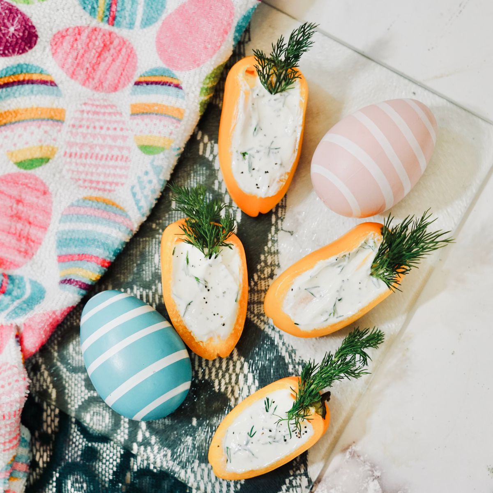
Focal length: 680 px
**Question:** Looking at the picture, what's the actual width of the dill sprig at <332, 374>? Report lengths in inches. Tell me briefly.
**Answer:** I'd put it at 0.6 in.

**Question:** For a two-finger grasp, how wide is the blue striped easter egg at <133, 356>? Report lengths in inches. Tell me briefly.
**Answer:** Probably around 1.6 in.

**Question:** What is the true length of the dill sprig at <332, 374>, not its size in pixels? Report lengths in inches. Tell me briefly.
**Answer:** It's about 2.2 in long.

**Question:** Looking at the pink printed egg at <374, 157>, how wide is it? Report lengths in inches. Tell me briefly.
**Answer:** 1.6 in or so.

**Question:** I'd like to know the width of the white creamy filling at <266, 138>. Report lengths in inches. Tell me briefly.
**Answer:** Roughly 1.1 in.

